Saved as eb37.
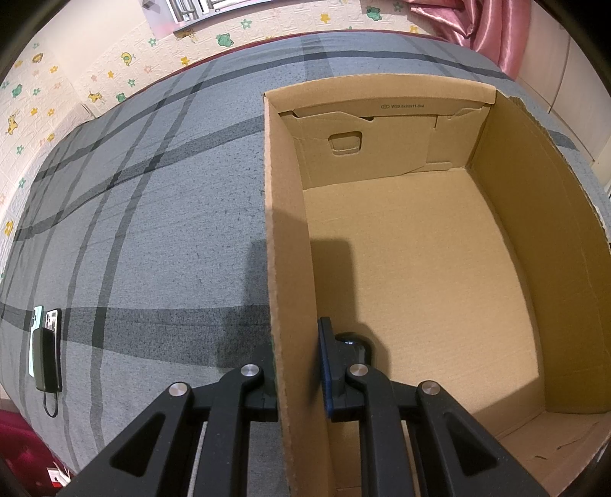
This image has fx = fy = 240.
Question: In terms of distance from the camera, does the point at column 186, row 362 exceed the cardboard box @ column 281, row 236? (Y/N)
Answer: Y

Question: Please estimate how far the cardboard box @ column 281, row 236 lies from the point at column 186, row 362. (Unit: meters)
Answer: My estimate is 0.16 m.

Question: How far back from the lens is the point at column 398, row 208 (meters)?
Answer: Looks like 0.21 m.

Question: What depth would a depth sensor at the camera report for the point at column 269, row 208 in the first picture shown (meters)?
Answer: The depth is 0.10 m.

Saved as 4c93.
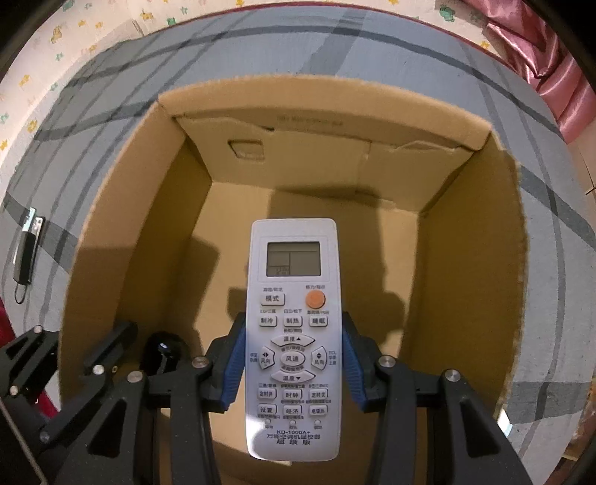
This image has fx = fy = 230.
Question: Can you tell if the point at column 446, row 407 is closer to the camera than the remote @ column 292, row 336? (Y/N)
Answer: Y

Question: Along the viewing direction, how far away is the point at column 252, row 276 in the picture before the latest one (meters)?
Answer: Around 0.21 m.

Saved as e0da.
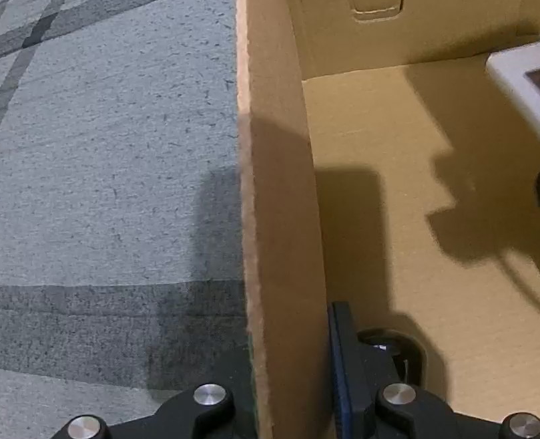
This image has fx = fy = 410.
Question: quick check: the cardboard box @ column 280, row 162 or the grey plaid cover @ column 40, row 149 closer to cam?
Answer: That's the cardboard box.

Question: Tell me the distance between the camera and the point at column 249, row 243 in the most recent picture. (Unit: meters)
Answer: The depth is 0.08 m.

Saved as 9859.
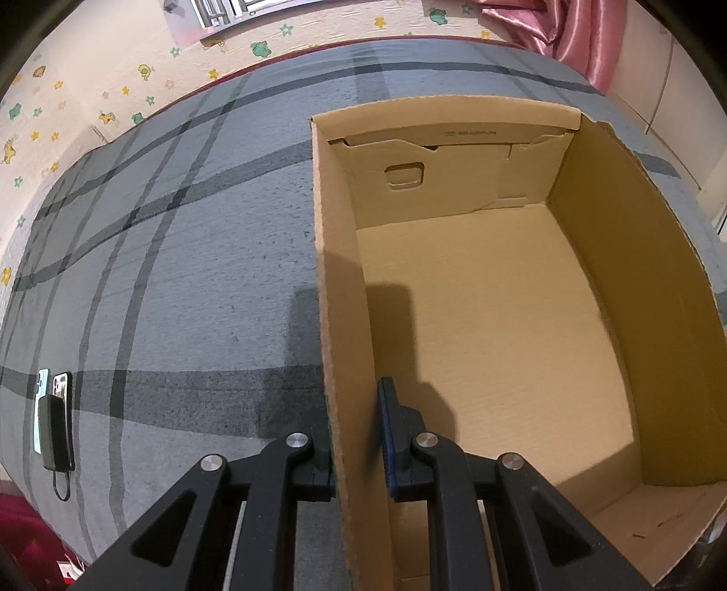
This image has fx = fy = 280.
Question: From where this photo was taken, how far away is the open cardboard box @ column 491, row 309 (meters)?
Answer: Looks like 0.19 m.

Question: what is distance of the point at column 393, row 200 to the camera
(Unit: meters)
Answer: The point at column 393, row 200 sits about 0.21 m away.

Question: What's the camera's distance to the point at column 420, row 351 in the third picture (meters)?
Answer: That's 0.15 m.

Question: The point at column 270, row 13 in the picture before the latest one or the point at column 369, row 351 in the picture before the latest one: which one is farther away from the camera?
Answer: The more distant is the point at column 270, row 13 in the picture before the latest one.

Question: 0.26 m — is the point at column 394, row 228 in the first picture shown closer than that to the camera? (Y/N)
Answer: Y

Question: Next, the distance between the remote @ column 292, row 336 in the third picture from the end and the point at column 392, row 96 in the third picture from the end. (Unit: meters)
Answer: Roughly 0.13 m.

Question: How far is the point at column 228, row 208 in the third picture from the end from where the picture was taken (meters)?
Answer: About 0.20 m from the camera.

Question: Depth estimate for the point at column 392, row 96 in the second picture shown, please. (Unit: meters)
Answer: 0.08 m from the camera.

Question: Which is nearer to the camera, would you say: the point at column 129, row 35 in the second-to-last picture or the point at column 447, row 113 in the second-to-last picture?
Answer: Closer: the point at column 447, row 113 in the second-to-last picture

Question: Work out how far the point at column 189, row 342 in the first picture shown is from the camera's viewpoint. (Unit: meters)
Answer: Looks like 0.19 m.

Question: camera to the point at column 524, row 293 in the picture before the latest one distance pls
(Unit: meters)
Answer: Maybe 0.16 m.

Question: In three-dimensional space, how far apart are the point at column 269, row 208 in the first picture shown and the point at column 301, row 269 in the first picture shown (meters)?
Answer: That's roughly 0.03 m.

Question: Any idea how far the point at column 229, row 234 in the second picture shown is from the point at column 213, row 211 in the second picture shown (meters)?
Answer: Looks like 0.03 m.

